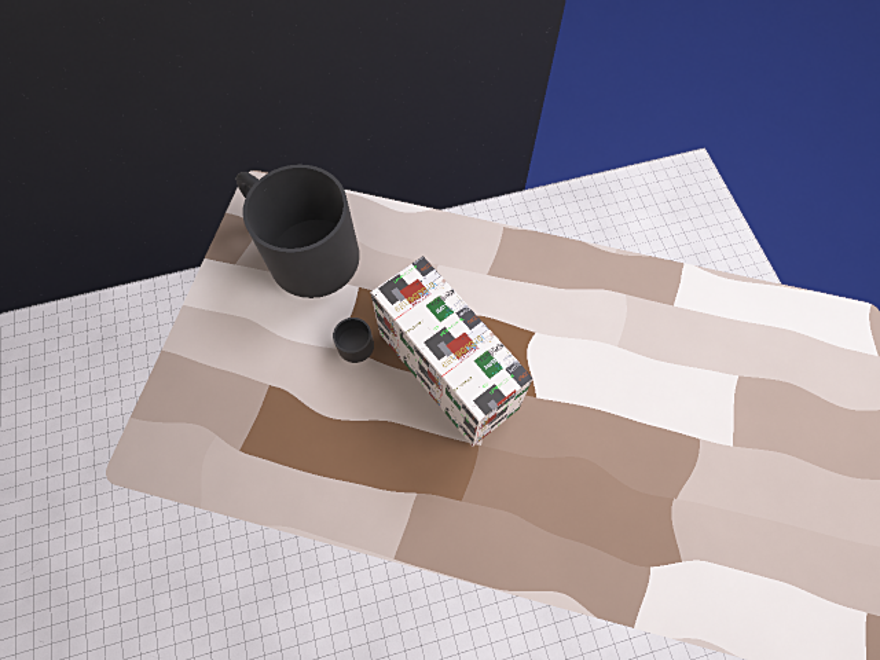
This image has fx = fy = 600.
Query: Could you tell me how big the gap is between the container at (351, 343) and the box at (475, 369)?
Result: About 0.7cm.
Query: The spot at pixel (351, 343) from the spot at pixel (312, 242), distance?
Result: About 10.6cm.
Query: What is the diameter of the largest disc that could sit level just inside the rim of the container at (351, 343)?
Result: About 2.8cm.
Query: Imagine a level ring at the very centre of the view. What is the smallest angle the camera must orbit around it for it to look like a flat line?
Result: About 67 deg.
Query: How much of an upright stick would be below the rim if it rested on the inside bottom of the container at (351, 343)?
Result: About 1.8cm.
